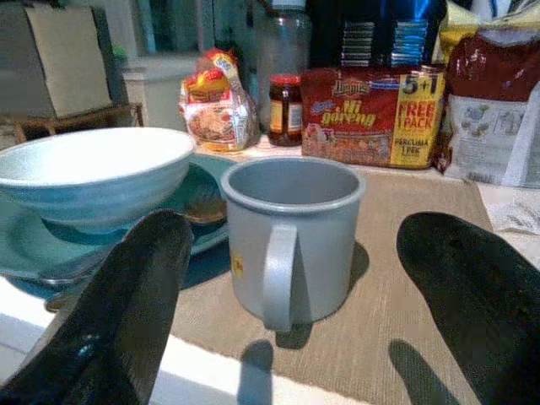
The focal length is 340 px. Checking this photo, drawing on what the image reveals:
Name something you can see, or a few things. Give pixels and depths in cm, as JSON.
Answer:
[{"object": "grey metal mug", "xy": [291, 238], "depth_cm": 15.7}, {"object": "tan woven placemat", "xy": [405, 312], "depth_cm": 20.1}]

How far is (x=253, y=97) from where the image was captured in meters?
0.546

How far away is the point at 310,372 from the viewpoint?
6.49 inches

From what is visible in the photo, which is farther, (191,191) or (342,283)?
(191,191)

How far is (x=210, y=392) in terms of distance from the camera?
0.161m

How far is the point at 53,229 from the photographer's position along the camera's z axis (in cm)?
26.6

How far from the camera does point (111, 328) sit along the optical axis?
56 millimetres

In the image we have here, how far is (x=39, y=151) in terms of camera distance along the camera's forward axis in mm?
298

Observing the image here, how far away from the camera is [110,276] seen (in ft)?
0.214

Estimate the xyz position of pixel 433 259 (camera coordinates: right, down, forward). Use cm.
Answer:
(4.0, 1.5, 8.4)

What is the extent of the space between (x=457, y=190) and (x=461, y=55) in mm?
153

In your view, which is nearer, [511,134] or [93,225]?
[93,225]

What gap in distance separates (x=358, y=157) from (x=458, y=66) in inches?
5.83

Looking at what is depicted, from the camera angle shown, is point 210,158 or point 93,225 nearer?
point 93,225

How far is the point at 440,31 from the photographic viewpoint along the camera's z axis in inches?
18.58

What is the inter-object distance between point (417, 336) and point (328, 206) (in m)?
0.090

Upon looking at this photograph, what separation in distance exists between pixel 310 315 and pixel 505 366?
13.2 centimetres

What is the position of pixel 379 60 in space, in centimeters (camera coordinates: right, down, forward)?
(17.4, -22.2, 54.9)
